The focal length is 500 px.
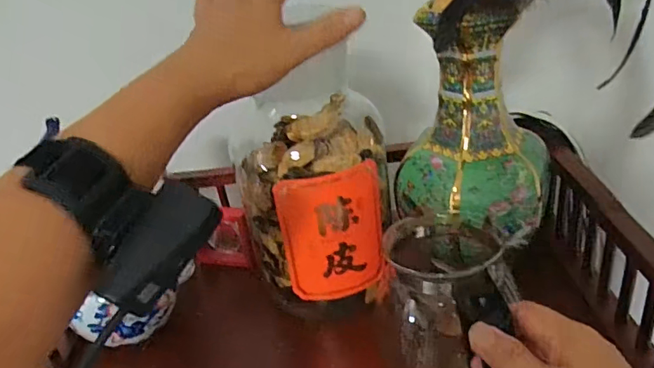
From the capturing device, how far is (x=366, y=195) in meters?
0.444

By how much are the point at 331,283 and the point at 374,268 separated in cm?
4.3

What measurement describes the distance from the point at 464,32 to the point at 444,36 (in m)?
0.029

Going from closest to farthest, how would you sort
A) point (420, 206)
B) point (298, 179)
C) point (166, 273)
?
point (166, 273) → point (298, 179) → point (420, 206)

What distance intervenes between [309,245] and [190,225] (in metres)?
0.196

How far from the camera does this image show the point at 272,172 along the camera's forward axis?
0.456 m

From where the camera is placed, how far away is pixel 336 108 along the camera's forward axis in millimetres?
437

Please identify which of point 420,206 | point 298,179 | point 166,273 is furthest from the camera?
point 420,206

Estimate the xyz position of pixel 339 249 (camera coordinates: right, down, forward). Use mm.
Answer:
(11, 58, 446)

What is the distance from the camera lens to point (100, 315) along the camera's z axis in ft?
1.486

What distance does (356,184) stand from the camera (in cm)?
43.7

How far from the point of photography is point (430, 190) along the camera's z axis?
45.6cm

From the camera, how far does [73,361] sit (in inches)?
19.00

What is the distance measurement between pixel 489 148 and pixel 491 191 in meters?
0.039

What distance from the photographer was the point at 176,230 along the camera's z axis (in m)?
0.563

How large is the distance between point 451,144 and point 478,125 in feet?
0.094

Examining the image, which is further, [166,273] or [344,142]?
[344,142]

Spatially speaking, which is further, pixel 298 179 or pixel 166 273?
pixel 298 179

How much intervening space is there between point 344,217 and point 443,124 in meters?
0.126

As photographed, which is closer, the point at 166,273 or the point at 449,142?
the point at 166,273

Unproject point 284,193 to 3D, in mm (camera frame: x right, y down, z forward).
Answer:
(-36, 8, 421)

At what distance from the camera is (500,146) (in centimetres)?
44.1

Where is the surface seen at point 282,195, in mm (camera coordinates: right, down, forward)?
(-37, 10, 422)
